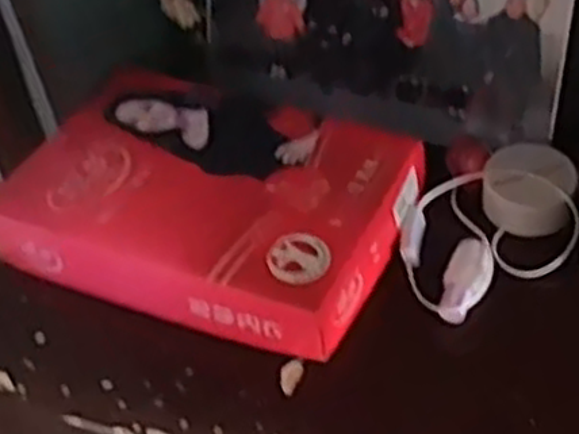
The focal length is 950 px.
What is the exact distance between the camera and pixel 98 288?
90.7 cm

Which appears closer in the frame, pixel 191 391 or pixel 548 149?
pixel 191 391

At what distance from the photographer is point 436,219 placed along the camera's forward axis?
0.947 metres

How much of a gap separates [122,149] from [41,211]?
9.9cm

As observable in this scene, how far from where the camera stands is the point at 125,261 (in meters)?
0.885

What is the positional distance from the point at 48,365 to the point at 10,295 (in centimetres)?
8.8

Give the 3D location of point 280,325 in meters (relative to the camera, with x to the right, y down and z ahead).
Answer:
(-0.007, 0.094, 0.833)

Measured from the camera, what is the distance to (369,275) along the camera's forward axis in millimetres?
873

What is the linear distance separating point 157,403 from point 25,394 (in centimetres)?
12.2

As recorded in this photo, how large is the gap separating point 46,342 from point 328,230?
0.897 feet

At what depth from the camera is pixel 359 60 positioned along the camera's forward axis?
3.438 ft

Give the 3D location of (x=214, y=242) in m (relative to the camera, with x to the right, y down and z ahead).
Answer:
(-0.065, 0.023, 0.864)

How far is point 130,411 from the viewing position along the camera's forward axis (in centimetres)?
84.0

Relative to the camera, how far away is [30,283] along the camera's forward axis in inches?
36.79

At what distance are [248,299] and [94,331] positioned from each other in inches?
6.23

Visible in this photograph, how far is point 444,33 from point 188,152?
0.292 metres

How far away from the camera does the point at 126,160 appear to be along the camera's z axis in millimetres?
947

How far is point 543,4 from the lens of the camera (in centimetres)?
93.0

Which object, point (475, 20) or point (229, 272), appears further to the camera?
point (475, 20)

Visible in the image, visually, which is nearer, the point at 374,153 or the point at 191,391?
the point at 191,391

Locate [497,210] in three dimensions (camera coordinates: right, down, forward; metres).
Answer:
(0.211, -0.007, 0.950)
